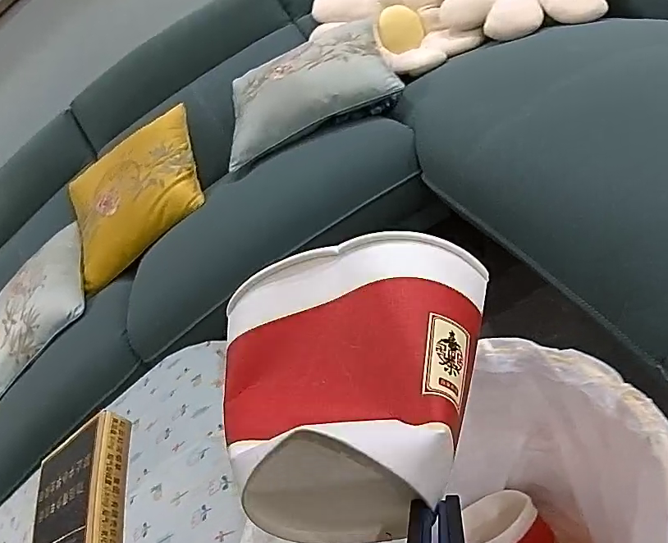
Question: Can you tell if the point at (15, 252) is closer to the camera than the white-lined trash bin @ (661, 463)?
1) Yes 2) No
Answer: 2

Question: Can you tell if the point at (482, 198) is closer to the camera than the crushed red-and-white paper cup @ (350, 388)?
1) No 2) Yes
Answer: 1

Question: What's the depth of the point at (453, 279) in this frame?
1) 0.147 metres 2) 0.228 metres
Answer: 1

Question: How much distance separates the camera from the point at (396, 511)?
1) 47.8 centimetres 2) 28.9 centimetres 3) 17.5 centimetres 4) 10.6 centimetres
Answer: 4

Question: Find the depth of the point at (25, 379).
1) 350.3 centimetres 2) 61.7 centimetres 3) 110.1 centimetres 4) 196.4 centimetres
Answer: 3

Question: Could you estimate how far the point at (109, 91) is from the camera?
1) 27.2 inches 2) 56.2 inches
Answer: 2

